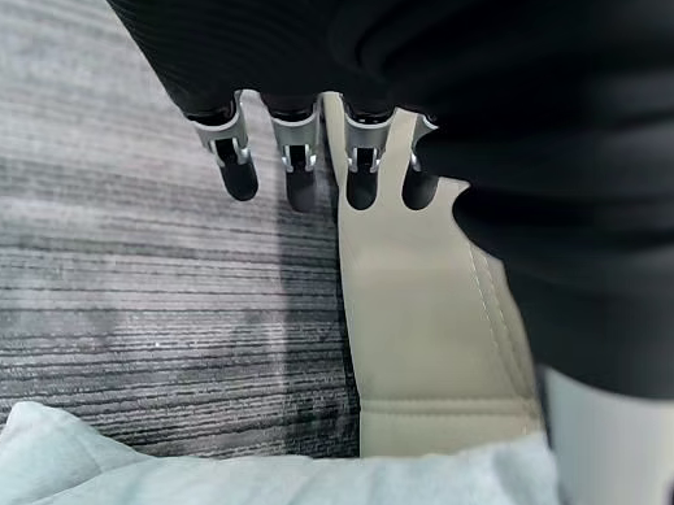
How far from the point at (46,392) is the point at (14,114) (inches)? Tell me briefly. The distance from the point at (14,114) to the point at (46,392) is 10.7 inches.
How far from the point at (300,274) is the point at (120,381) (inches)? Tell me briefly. The distance from the point at (120,381) to the point at (300,274) is 8.8 inches.
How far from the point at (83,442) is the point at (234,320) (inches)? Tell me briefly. The distance from the point at (234,320) to the point at (83,442) is 7.3 inches.
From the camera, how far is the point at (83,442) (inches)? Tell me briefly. Looking through the camera, the point at (83,442) is about 11.1 inches away.
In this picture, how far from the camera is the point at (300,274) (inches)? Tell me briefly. From where the picture was taken, the point at (300,274) is about 20.2 inches away.
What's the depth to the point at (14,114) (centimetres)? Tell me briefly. Relative to the camera, the point at (14,114) sits at a depth of 41.9 centimetres.
